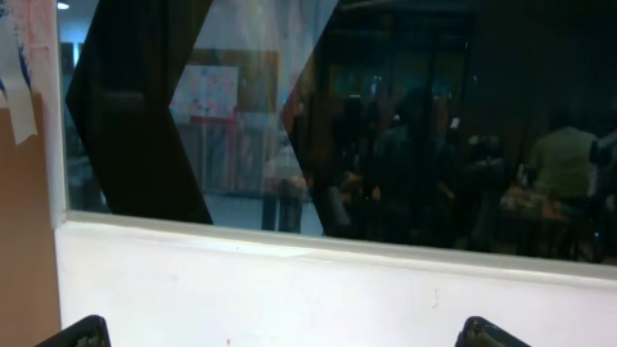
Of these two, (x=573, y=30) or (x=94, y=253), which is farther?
(x=94, y=253)

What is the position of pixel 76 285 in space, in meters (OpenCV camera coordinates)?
(-0.452, 0.219, 0.772)

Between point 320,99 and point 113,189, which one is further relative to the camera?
point 113,189

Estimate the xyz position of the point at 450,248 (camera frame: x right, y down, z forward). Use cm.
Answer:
(23.4, 12.5, 70.4)

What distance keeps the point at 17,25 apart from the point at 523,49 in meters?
0.78

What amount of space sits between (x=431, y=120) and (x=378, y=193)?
143 mm

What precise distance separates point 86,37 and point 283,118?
38.4 centimetres

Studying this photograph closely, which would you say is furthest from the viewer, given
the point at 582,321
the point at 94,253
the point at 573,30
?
the point at 94,253

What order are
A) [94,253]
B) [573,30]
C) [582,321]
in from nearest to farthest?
[573,30] → [582,321] → [94,253]

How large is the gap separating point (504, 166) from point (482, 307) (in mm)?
234

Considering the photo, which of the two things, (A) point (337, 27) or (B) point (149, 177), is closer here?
(A) point (337, 27)

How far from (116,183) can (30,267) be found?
0.21 m

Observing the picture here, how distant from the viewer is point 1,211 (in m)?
0.62

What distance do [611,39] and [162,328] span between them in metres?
0.87

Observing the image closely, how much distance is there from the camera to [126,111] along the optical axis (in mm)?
739

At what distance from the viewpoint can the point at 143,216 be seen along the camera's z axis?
0.77m

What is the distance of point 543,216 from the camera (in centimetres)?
67.7

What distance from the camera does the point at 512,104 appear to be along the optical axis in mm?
656

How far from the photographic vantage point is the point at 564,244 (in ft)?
2.23

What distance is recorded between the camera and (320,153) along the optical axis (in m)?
0.70

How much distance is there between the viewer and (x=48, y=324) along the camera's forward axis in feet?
2.44

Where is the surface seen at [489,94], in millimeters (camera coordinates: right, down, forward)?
(273, -119, 657)

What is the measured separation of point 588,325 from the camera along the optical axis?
26.92 inches
